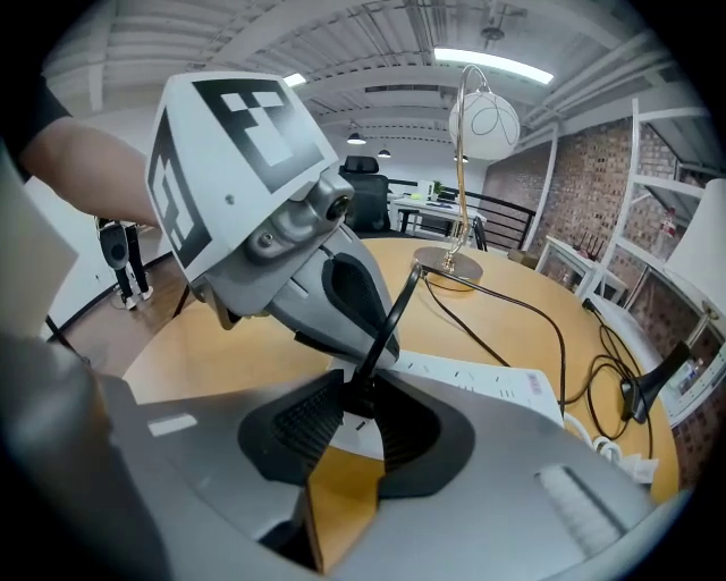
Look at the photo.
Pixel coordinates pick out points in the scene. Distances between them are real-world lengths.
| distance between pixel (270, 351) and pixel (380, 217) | 1.623 m. |
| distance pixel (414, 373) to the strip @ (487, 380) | 0.069 m. |
